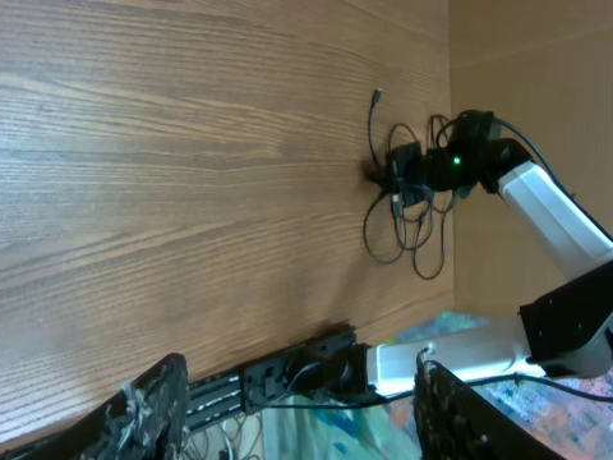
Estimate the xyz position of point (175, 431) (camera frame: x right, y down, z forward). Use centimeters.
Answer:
(-2.7, 4.1, 8.5)

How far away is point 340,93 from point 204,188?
1.047 feet

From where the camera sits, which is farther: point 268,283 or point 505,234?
point 505,234

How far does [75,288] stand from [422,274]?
69.7 centimetres

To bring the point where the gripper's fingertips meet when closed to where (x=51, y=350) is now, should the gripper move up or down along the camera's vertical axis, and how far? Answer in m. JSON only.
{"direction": "down", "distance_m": 0.092}

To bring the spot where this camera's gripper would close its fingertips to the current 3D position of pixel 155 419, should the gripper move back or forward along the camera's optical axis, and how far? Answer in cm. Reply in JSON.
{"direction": "back", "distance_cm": 2.1}

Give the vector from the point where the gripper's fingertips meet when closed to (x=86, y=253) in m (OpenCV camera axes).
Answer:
(-0.240, -0.008, 0.357)

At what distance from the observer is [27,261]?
415mm

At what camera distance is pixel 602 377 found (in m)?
0.828

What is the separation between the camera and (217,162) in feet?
1.842

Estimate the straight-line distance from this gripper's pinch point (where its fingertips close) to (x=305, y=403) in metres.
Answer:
0.572

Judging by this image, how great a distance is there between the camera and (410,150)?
69.7cm

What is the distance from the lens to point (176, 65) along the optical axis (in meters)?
0.517

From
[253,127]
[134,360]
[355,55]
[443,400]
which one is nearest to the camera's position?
[443,400]

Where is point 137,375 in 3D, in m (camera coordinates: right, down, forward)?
(-0.202, 0.173, 0.494)

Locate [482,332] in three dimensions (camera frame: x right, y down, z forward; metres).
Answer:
(0.196, 0.115, 0.460)

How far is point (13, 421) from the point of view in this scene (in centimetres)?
41.1

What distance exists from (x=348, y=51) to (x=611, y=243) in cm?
51.2

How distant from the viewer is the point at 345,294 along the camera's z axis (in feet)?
2.453

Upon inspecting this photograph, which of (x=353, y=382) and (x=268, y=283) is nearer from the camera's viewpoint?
(x=353, y=382)

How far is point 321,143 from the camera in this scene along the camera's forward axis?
696 mm

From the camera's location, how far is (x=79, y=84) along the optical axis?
1.451ft

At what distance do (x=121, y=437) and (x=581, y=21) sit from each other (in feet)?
3.349

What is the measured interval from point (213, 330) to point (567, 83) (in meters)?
0.818

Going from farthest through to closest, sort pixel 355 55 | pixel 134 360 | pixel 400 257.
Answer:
pixel 400 257 > pixel 355 55 > pixel 134 360

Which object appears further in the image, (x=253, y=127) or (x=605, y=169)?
(x=605, y=169)

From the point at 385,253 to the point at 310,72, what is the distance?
1.217 feet
